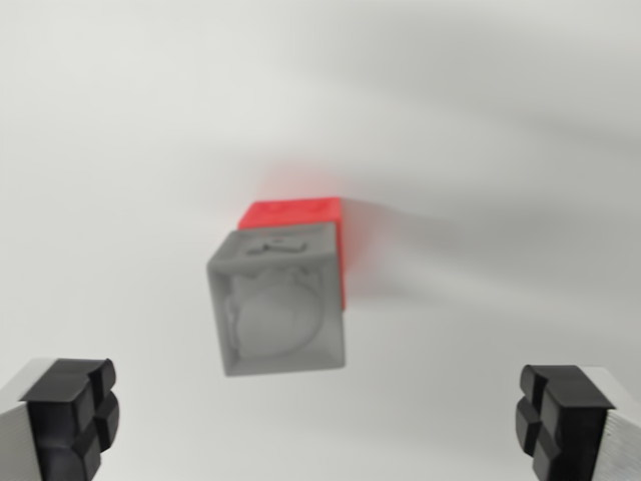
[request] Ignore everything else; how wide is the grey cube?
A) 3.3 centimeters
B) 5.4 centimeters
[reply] B) 5.4 centimeters
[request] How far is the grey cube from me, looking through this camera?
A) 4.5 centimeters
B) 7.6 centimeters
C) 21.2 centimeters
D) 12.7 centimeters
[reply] C) 21.2 centimeters
